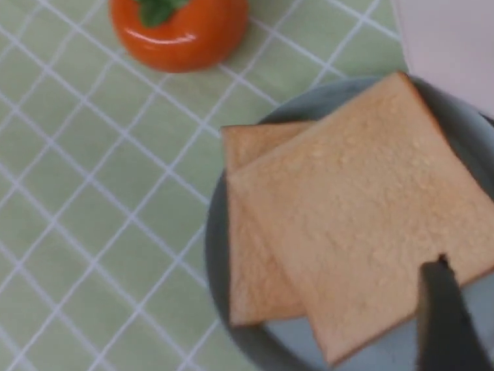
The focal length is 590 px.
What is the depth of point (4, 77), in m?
0.483
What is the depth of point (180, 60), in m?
0.380
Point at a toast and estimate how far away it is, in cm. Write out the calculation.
Location: (367, 202)
Opposite edges: (282, 267), (460, 162)
Size in pixels = √((460 - 282)² + (267 - 162)²) = 207 px
Physical size ≈ 11.0 cm
Distance = focal length × physical size / size in pixels = 590 × 11.0 / 207 = 31.4 cm
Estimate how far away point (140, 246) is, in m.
0.396
